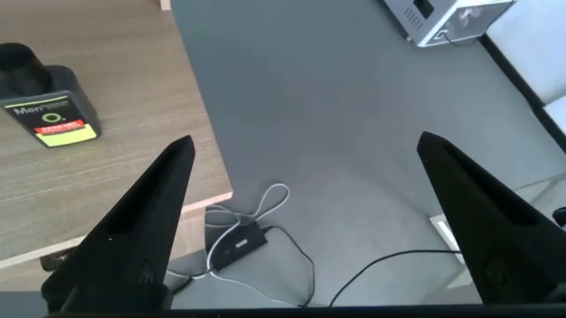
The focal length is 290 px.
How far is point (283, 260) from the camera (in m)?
1.08
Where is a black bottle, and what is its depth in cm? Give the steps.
Position in the image: (44, 100)
Edge pixels: (19, 122), (69, 68)
Apparent size = sqrt((69 - 19)^2 + (122 - 68)^2) = 74 px
Physical size: about 7.3 cm
Depth = focal length * physical size / apparent size = 290 * 7.3 / 74 = 28.6 cm
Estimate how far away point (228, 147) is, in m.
1.18
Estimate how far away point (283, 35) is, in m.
1.47
